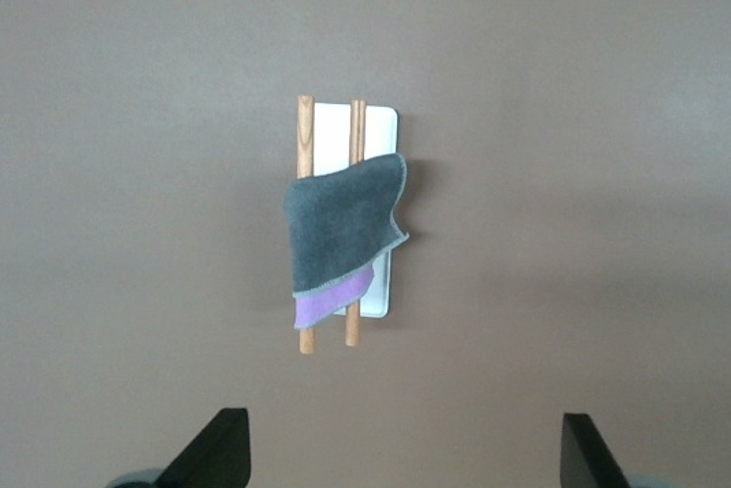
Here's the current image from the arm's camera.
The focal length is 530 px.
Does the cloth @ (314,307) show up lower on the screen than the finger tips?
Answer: No.
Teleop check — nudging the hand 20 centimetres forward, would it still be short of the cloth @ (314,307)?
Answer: Yes
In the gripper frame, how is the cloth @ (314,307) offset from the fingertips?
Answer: It's 11.0 centimetres left, 3.0 centimetres down and 33.5 centimetres forward in the gripper's frame.
